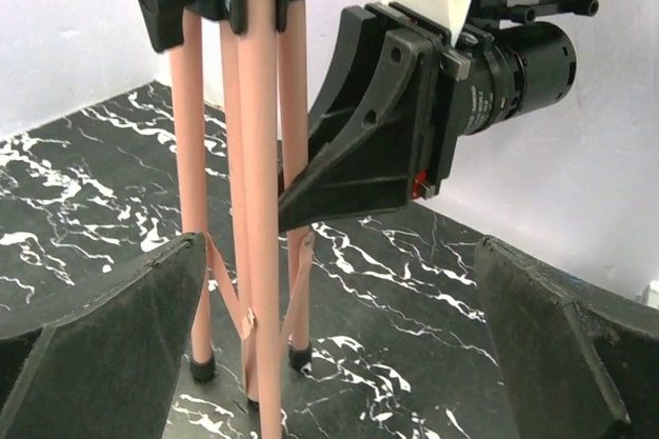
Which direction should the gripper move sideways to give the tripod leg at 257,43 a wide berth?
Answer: right
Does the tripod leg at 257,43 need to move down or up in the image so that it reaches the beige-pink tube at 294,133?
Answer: down
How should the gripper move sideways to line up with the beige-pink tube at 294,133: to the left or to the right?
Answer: left
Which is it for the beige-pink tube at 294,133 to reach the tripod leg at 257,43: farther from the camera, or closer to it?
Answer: closer
